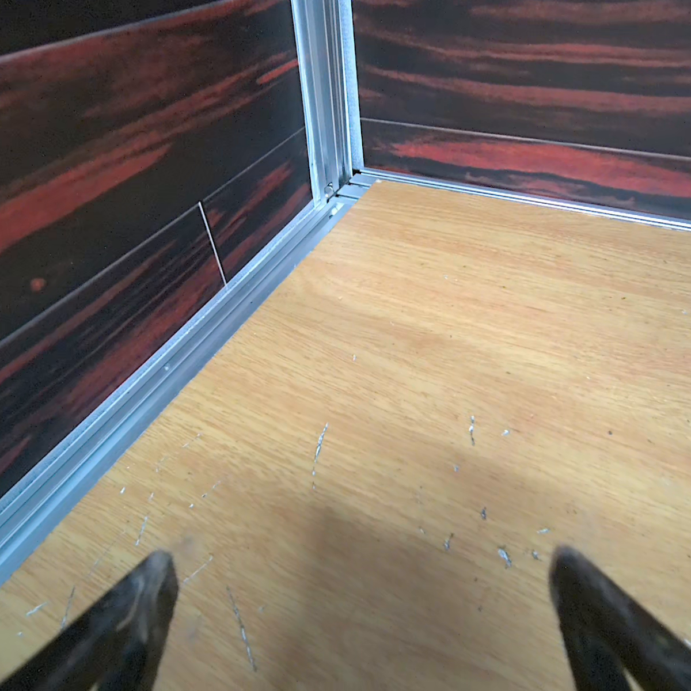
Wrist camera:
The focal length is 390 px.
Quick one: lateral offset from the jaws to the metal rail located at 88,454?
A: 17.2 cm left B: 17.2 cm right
A
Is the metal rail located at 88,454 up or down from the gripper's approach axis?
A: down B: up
A
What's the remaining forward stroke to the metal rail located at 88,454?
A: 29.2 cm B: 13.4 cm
B
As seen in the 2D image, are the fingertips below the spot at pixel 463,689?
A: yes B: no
B
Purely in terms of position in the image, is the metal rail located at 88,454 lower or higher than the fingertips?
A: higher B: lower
A
